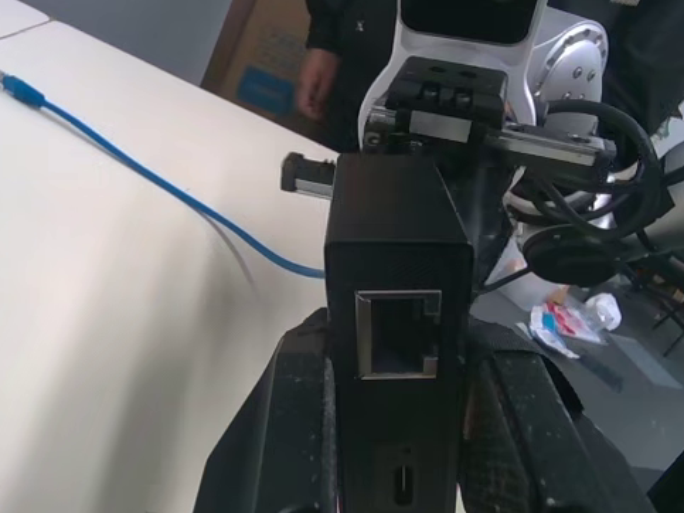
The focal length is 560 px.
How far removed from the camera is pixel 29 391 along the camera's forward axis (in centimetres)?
21.2

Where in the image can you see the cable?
(145, 176)

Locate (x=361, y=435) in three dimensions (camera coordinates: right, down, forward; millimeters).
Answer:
(3, 27, 84)

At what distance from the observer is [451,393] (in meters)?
0.081

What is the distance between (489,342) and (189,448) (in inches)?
7.07

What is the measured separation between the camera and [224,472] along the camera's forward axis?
6.2 centimetres

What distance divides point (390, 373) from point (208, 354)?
0.691 feet

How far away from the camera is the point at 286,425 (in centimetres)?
6.6

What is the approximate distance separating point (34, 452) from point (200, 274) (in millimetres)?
148

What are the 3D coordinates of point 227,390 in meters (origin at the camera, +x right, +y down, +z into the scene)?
(-0.054, 0.064, 0.263)

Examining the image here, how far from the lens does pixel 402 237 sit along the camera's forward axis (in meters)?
0.079

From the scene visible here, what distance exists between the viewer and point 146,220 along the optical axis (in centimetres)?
34.6

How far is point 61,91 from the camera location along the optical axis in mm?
427

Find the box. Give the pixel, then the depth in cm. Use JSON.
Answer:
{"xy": [397, 226], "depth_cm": 8.3}

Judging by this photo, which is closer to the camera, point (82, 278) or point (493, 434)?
point (493, 434)

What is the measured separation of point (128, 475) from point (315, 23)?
0.910m

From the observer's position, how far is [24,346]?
0.227m

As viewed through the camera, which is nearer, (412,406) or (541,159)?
(412,406)

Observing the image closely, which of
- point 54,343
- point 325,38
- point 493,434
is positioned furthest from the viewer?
point 325,38
